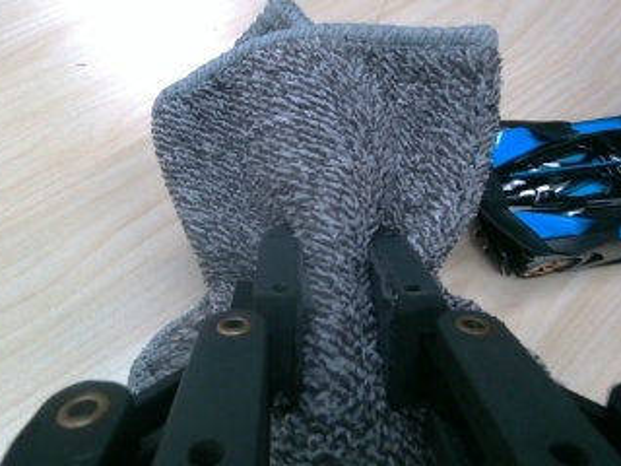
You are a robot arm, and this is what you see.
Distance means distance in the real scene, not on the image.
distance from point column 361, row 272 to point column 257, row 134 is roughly 3.6 cm
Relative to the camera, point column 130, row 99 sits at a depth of 21.1 cm.
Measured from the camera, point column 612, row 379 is 17.1 cm away.
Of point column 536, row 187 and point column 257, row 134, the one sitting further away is point column 536, row 187.
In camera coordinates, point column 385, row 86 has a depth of 9.4 cm.
